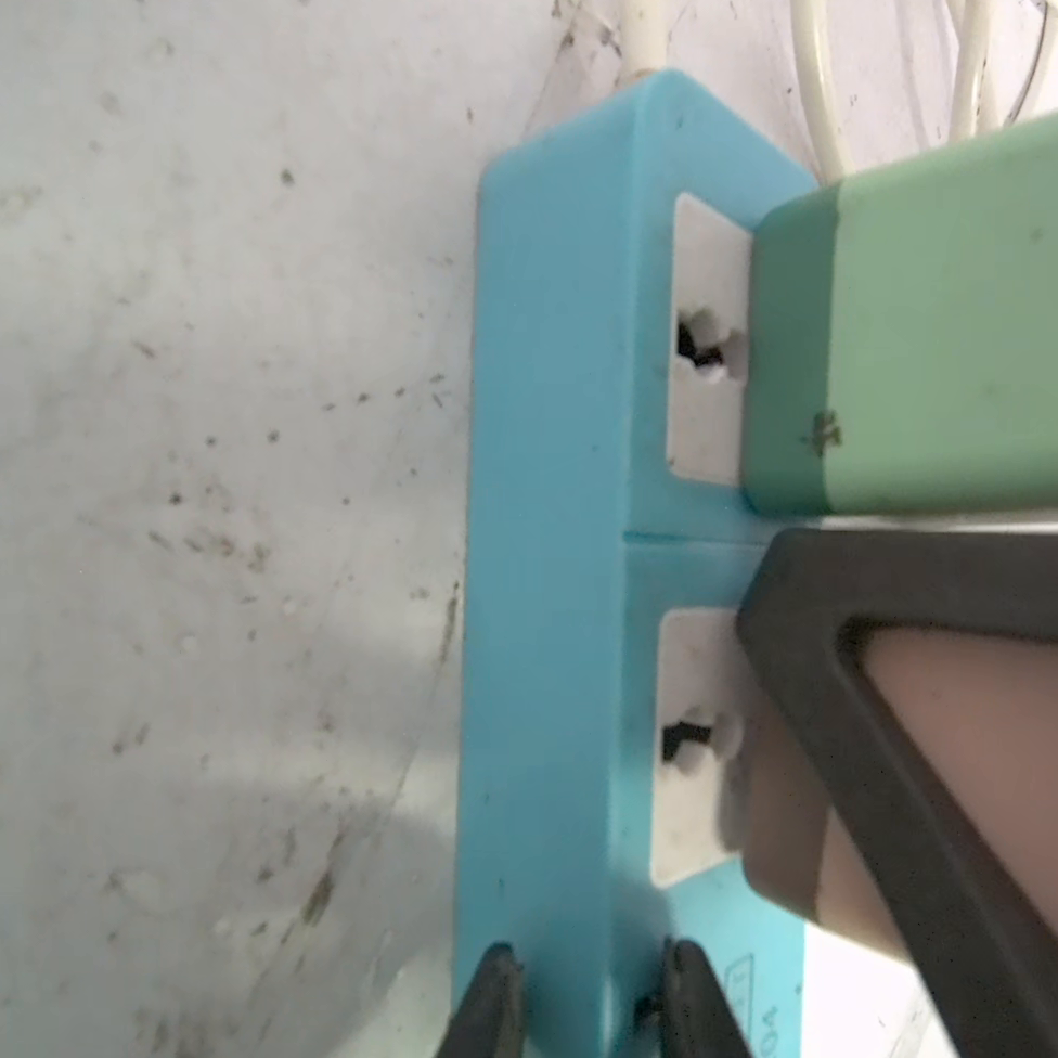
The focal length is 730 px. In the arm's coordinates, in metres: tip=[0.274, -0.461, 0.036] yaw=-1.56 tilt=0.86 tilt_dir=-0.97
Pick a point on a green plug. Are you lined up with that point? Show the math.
Green plug: at (964, 287)
Where the gripper would land if lowered straight down: (592, 996)
Gap right in the image: about 0.025 m
Gap up in the image: about 0.082 m
Image right, in the arm's axes = (cos(yaw), sin(yaw)) = (cos(-1.56), sin(-1.56)) = (0.011, -1.000)
Image up, in the arm's axes = (-sin(yaw), cos(yaw)) = (1.000, 0.011)
Move = gap right * image right + gap up * image up = 0.025 * (0.011, -1.000) + 0.082 * (1.000, 0.011) = (0.082, -0.024) m
Target = tip + move = (0.274, -0.461) + (0.082, -0.024) = (0.356, -0.485) m
Distance to move = sqrt(0.082^2 + (-0.024)^2) = 0.085 m
Lined up (within 0.02 m)? 0.085 >= 0.02, so no
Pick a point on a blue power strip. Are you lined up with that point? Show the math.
Blue power strip: at (603, 544)
Where the gripper would land if lowered straight down: (592, 996)
Gap right in the image: about 0.000 m
Gap up in the image: about 0.054 m
Image right, in the arm's axes = (cos(yaw), sin(yaw)) = (cos(-1.56), sin(-1.56)) = (0.011, -1.000)
Image up, in the arm's axes = (-sin(yaw), cos(yaw)) = (1.000, 0.011)
Move = gap right * image right + gap up * image up = 0.000 * (0.011, -1.000) + 0.054 * (1.000, 0.011) = (0.054, 0.001) m
Target = tip + move = (0.274, -0.461) + (0.054, 0.001) = (0.328, -0.460) m
Distance to move = sqrt(0.054^2 + 0.001^2) = 0.054 m
Lined up (within 0.02 m)? 0.054 >= 0.02, so no
